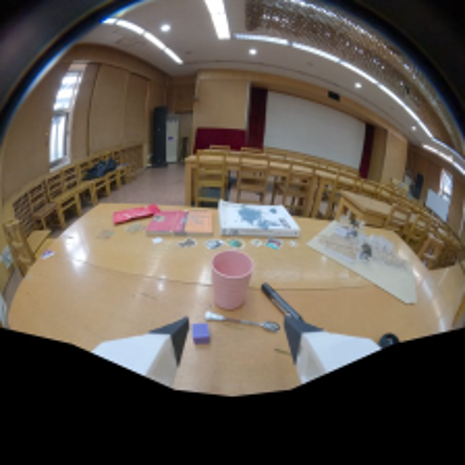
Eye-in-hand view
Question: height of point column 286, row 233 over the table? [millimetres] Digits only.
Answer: 19

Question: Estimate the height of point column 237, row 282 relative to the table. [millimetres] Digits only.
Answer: 90

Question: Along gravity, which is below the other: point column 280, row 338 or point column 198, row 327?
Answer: point column 280, row 338

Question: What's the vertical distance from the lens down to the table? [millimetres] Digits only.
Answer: 316

